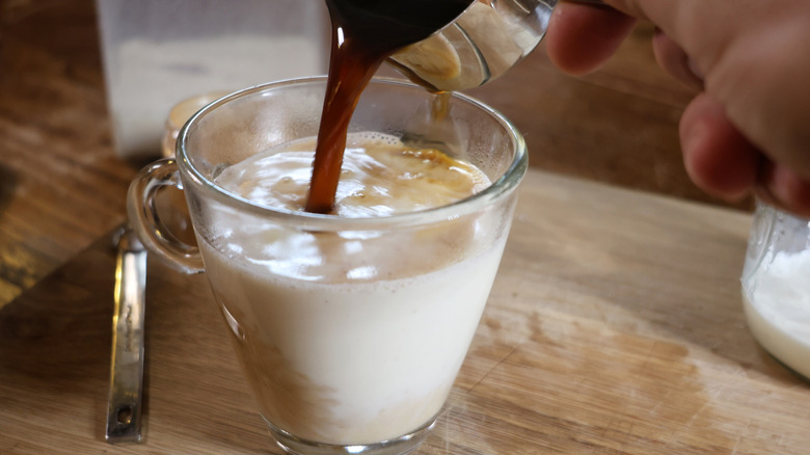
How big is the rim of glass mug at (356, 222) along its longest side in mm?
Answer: 85 mm
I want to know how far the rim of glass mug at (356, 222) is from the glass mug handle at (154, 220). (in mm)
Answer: 90 mm
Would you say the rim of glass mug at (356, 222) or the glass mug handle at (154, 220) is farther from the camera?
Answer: the glass mug handle
